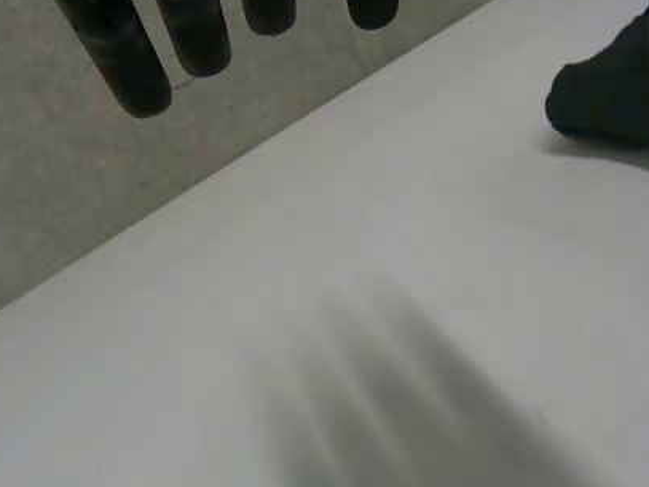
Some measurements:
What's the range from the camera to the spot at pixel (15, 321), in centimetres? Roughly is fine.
62 cm.
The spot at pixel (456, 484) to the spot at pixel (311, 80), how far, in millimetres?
545 mm.
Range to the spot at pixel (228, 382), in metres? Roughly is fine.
0.35 m.
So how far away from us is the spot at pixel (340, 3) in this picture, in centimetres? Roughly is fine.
67 cm.
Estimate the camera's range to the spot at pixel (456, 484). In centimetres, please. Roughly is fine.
22 cm.
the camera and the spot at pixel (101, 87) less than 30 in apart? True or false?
True.
